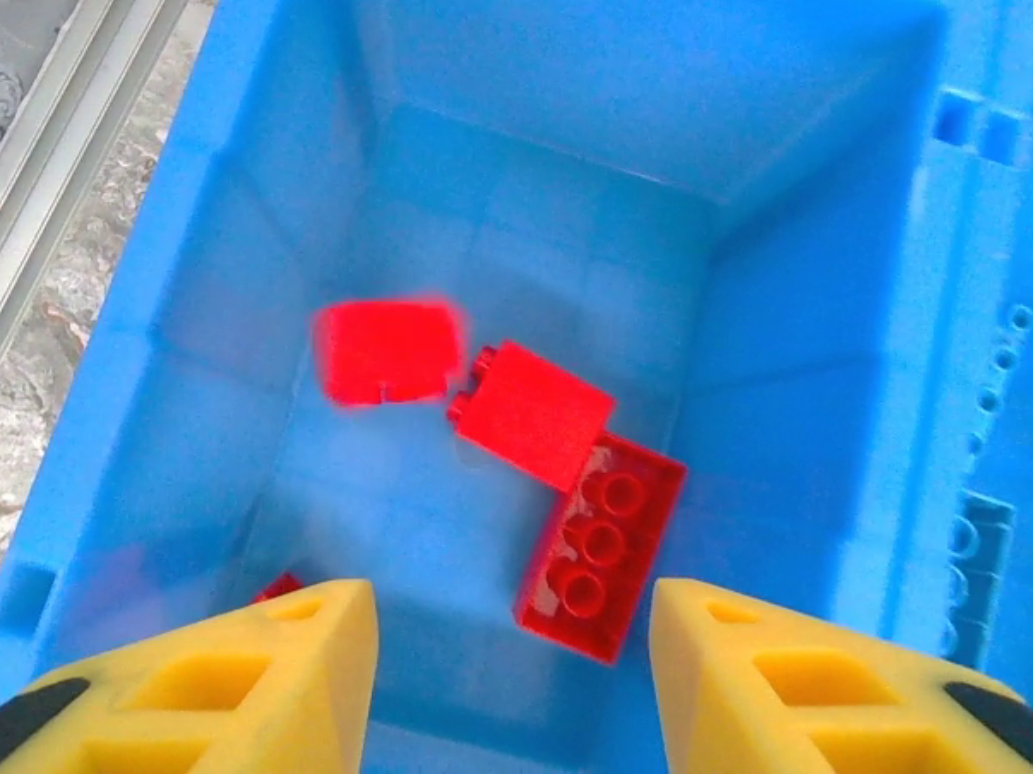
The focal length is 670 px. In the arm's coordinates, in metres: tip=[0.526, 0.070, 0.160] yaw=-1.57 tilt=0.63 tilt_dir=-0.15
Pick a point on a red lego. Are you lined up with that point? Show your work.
Red lego: pixel (585, 584)
Where the gripper would land if it went straight down: (468, 539)
Offset right in the image ≈ 0.035 m
Offset up in the image ≈ -0.012 m
Image right, in the arm's axes = (cos(yaw), sin(yaw)) = (cos(-1.57), sin(-1.57)) = (0.001, -1.000)
Image up, in the arm's axes = (-sin(yaw), cos(yaw)) = (1.000, 0.001)
Move = offset right · image right + offset up · image up = 0.035 · (0.001, -1.000) + (-0.012) · (1.000, 0.001) = (-0.012, -0.035) m
Goal = tip + move = (0.526, 0.070) + (-0.012, -0.035) = (0.514, 0.035) m
Length of the move = √((-0.012)² + (-0.035)²) = 0.037 m
Lined up (within 0.02 m)? 0.037 ≥ 0.02, so no
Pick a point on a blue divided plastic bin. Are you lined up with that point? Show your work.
Blue divided plastic bin: pixel (725, 178)
Where the gripper would land if it went straight down: (468, 539)
Offset right in the image ≈ 0.086 m
Offset up in the image ≈ 0.122 m
Image right, in the arm's axes = (cos(yaw), sin(yaw)) = (cos(-1.57), sin(-1.57)) = (0.001, -1.000)
Image up, in the arm's axes = (-sin(yaw), cos(yaw)) = (1.000, 0.001)
Move = offset right · image right + offset up · image up = 0.086 · (0.001, -1.000) + 0.122 · (1.000, 0.001) = (0.122, -0.086) m
Goal = tip + move = (0.526, 0.070) + (0.122, -0.086) = (0.648, -0.016) m
Length of the move = √(0.122² + (-0.086)²) = 0.149 m
Lined up (within 0.02 m)? 0.149 ≥ 0.02, so no
